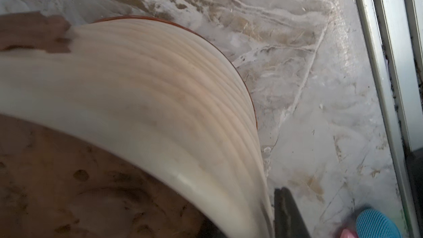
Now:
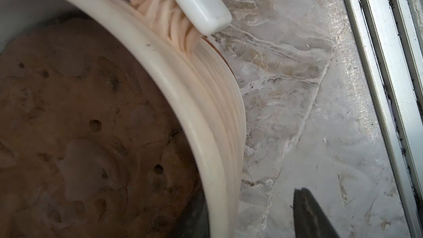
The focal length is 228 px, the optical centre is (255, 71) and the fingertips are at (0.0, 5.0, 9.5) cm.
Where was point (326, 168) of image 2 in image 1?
[322, 131]
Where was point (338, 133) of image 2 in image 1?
[334, 99]
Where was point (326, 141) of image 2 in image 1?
[322, 107]
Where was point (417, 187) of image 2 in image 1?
[406, 138]
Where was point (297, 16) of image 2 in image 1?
out of view
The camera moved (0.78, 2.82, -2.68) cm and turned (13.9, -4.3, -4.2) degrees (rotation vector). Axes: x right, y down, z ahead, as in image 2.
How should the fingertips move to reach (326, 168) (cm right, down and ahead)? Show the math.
Match in image 1: (322, 131)
Lens distortion: small, but non-square pixels can throw off triangulation
Estimated depth ≈ 25.7 cm
Right of the camera ≈ 8.0 cm
Down from the camera ≈ 10.2 cm
From the fingertips = (right, down, depth) − fingertips = (8.0, 10.2, 25.7) − (0.0, 5.0, 9.5) = (8.0, 5.2, 16.2) cm
Between the fingers? no
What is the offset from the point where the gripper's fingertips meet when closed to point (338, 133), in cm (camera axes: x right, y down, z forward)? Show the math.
Match in image 1: (334, 99)
Lens distortion: small
Without the rotation = (334, 99) rotated by (-13.9, 4.3, 4.2) degrees = (355, 167)
Shift in y = 167 − 133 = 34 px
Pixels from centre = 167 − 71 = 96 px
Depth = (focal length × move down − pixels from centre × move ahead) / shift = (228 × 2.82 − 96 × (-2.68)) / 34 = (642.96 − (-257.28)) / 34 = 900.24 / 34 = 26.5 cm
Right of the camera ≈ 9.7 cm
Down from the camera ≈ 6.8 cm
From the fingertips = (right, down, depth) − fingertips = (9.7, 6.8, 26.5) − (0.0, 5.0, 9.5) = (9.7, 1.8, 17.0) cm
Between the fingers? no
